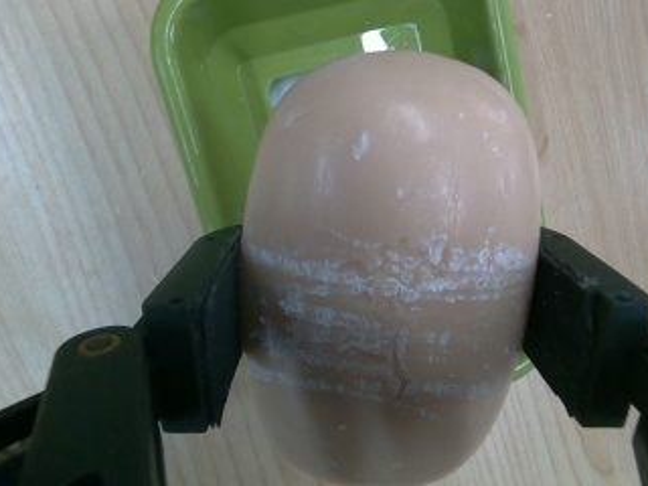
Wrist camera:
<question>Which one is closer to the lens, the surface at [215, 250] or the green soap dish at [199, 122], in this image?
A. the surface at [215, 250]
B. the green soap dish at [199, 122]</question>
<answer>A.</answer>
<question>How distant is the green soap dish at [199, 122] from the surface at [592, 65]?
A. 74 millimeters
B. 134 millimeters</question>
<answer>B.</answer>
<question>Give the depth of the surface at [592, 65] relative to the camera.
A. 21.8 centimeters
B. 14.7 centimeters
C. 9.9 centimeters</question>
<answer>B.</answer>
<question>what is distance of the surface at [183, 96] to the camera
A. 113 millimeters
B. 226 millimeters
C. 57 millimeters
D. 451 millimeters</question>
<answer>A.</answer>
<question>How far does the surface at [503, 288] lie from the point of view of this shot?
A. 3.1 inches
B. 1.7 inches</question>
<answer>A.</answer>
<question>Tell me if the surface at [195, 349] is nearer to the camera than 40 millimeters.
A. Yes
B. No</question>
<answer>B.</answer>
